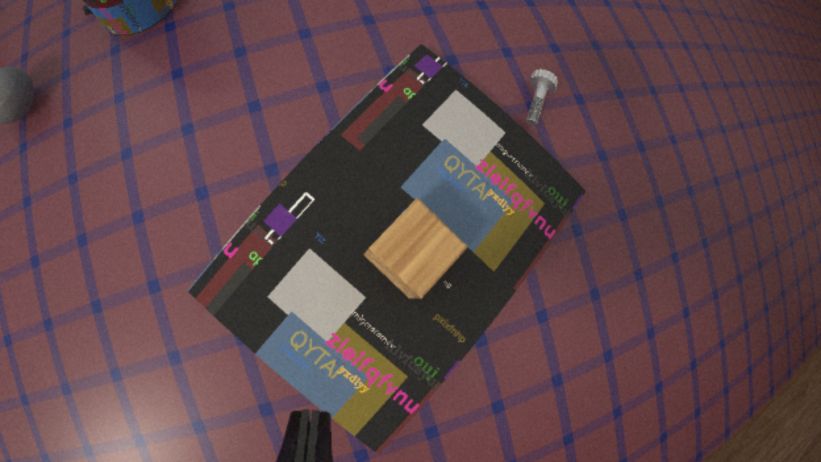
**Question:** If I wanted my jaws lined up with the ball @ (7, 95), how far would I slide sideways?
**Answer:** Left: 220 millimeters.

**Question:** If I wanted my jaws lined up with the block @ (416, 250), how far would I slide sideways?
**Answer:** Right: 43 millimeters.

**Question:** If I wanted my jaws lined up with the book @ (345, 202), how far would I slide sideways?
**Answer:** Right: 10 millimeters.

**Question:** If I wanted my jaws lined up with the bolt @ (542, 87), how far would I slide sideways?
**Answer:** Right: 139 millimeters.

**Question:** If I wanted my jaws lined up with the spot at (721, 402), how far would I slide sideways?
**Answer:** Right: 334 millimeters.

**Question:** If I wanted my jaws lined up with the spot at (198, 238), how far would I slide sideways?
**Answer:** Left: 76 millimeters.

